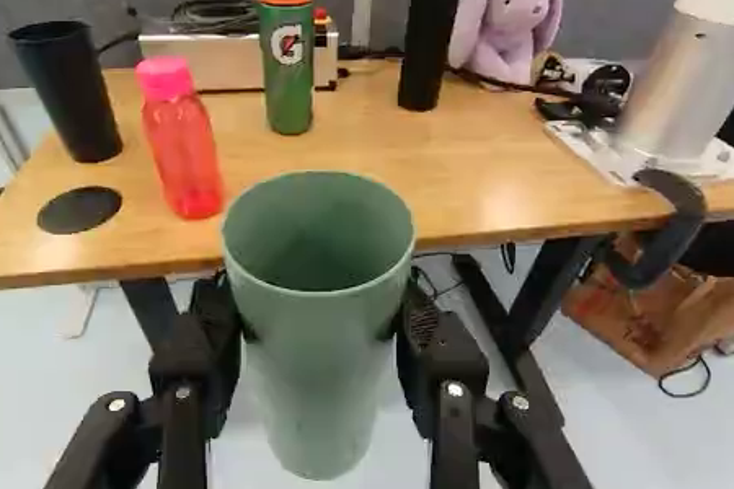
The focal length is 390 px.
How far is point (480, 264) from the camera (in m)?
1.324
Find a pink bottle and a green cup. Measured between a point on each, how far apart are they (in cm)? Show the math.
Pink bottle: pixel (185, 149), depth ≈ 39.5 cm
Green cup: pixel (315, 380), depth ≈ 15.7 cm
Gap across the image ≈ 19.5 cm
Depth gap = 39.5 - 15.7 = 23.8 cm
Total distance = √(gap across the image² + depth gap²) = √(19.5² + 23.8²) = 30.8 cm
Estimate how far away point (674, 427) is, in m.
0.946
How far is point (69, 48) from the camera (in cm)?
44.3
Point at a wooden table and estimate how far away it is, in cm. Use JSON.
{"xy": [470, 178], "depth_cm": 52.9}
